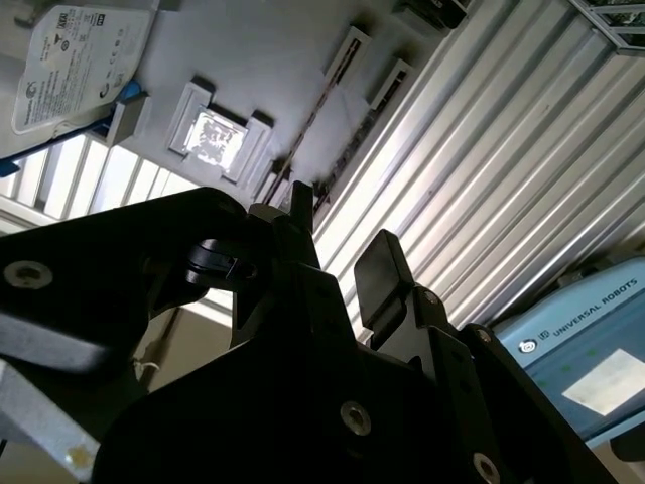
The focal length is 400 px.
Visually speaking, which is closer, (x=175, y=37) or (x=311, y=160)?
(x=175, y=37)

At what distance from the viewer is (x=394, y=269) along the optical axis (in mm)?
127

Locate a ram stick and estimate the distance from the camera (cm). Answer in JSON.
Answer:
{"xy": [307, 125], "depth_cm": 29.1}

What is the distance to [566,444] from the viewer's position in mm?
80

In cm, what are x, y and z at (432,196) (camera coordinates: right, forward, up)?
(9.3, 33.2, 3.8)

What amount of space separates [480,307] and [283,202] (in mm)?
223

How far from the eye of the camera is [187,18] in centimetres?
25.8

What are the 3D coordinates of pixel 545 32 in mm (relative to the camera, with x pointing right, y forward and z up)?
(155, 272, 144)

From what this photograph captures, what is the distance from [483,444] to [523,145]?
0.30 metres

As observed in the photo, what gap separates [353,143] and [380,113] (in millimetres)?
31

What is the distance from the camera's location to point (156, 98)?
0.927 feet

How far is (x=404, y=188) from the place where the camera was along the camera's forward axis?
1.075ft

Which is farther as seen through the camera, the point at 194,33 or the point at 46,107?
the point at 194,33

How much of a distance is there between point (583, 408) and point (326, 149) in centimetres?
38.9

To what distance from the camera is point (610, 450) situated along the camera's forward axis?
679 mm

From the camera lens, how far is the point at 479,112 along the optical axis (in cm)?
29.8

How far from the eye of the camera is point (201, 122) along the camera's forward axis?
0.923ft

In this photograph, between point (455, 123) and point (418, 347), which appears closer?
point (418, 347)
